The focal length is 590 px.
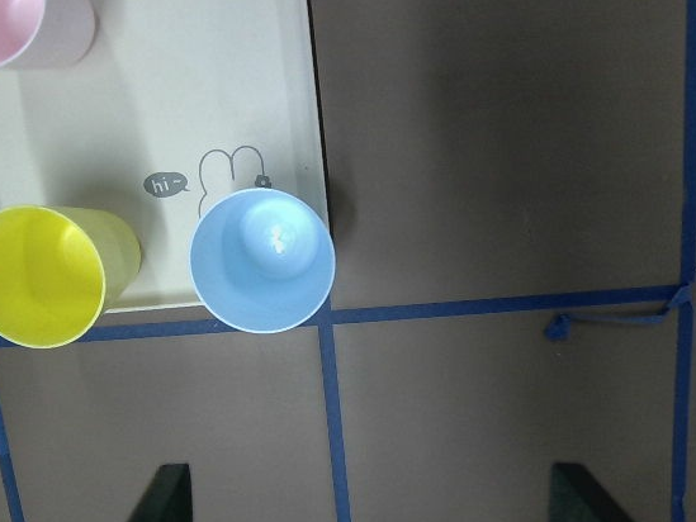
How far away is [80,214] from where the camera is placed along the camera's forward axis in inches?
12.60

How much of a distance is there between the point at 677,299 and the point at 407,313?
177 mm

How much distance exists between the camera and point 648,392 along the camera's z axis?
0.406 meters

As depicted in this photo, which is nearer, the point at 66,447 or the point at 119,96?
the point at 119,96

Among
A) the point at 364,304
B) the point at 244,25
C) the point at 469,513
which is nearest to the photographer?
the point at 244,25

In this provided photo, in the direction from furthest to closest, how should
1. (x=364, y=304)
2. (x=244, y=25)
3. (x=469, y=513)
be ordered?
(x=469, y=513) > (x=364, y=304) > (x=244, y=25)

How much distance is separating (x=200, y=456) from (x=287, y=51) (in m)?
0.282

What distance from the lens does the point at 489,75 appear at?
0.365 metres

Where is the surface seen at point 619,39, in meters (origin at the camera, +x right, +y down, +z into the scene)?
(0.164, -0.134, 0.361)

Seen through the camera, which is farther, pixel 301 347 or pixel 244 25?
pixel 301 347

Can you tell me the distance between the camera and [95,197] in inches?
14.85

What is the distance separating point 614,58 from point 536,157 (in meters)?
0.073

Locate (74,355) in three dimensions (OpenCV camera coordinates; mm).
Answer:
(-189, 65, 400)

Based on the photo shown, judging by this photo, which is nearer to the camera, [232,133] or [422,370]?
[232,133]

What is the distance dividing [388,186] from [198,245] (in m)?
0.132

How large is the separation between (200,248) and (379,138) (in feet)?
0.444

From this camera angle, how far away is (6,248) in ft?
1.052

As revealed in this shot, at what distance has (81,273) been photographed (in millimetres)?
368

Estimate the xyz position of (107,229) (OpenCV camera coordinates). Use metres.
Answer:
(-0.137, -0.018, 0.332)

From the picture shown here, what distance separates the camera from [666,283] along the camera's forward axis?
15.42 inches

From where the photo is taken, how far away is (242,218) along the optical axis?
1.207 feet

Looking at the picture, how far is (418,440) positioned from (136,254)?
22.9 cm

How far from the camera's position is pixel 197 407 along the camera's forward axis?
0.408m
